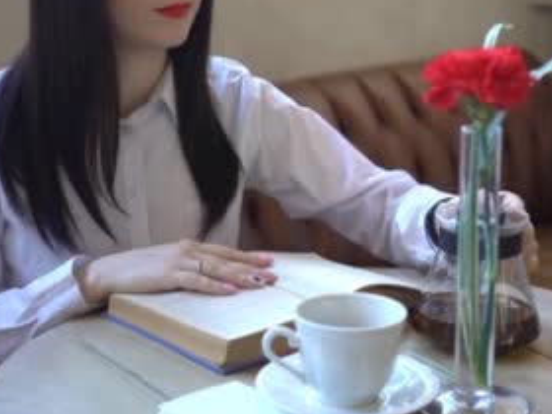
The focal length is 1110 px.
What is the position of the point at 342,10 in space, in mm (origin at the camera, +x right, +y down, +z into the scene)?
(161, -478, 2685)

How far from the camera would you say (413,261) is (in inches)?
57.6

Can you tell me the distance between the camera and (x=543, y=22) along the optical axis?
10.7ft

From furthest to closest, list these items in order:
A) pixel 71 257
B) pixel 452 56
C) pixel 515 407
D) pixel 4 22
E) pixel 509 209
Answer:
1. pixel 4 22
2. pixel 71 257
3. pixel 509 209
4. pixel 515 407
5. pixel 452 56

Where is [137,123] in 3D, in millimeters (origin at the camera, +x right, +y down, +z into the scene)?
(-183, -111, 1480)

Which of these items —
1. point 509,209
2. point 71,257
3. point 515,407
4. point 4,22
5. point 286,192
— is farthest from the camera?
point 4,22

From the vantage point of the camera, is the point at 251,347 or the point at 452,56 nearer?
the point at 452,56

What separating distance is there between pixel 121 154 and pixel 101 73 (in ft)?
0.38

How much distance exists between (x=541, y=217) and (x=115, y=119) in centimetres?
172

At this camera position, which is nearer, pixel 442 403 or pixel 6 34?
pixel 442 403

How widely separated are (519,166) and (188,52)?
1.48 meters

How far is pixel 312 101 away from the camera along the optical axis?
7.58 feet

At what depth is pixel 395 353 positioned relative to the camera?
0.96 meters

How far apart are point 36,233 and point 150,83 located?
10.2 inches

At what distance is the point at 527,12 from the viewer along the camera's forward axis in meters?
3.25

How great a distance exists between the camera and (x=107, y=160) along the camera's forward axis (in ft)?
4.71

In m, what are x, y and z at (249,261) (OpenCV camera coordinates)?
(-0.03, 0.06, 1.27)

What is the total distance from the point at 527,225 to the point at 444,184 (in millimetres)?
1352

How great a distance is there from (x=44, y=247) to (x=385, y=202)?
0.47 m

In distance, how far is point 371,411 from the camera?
38.0 inches

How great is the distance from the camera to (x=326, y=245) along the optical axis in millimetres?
2233

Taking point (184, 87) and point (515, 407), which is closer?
point (515, 407)

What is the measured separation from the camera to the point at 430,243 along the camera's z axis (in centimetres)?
141
